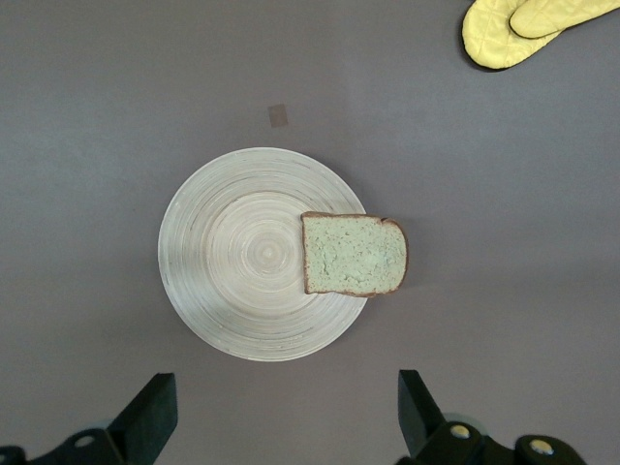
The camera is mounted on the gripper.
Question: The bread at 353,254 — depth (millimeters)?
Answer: ~500 mm.

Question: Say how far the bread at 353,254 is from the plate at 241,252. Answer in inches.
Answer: ~6.4 in.

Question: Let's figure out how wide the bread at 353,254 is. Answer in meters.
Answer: ~0.140 m.

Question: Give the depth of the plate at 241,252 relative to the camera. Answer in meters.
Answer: ~0.547 m.

